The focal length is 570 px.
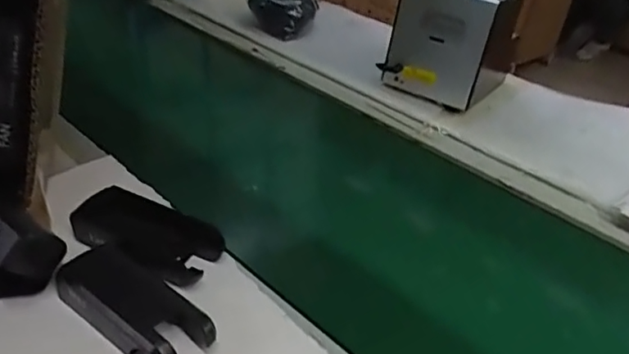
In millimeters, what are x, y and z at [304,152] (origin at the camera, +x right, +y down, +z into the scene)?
(-20, -48, 1089)

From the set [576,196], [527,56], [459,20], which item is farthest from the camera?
[527,56]

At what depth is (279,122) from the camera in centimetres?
106.2

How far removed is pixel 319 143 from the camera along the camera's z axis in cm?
102.5

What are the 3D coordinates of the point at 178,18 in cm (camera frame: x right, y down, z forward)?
(-26.4, -30.6, 110.5)

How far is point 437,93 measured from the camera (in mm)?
732

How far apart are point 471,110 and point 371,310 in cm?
36.6

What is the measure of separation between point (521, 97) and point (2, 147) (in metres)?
0.633

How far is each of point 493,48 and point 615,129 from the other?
189mm

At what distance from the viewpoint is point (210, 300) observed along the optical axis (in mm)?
396

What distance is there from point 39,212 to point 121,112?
0.882 meters

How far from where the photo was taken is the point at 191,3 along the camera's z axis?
3.632 ft

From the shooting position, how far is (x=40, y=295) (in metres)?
0.383

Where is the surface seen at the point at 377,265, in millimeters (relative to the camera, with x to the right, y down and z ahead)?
(58, 82, 525)

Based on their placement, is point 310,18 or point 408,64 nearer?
point 408,64

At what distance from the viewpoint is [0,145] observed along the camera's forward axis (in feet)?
1.368

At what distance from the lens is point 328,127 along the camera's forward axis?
0.978 m

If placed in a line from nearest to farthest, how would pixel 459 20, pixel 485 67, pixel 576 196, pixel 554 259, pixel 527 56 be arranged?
pixel 554 259
pixel 576 196
pixel 459 20
pixel 485 67
pixel 527 56

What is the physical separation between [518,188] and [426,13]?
24.3 centimetres

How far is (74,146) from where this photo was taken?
1.956ft

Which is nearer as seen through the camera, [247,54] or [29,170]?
[29,170]

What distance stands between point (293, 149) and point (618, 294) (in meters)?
0.725

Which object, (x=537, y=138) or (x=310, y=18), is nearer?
(x=537, y=138)
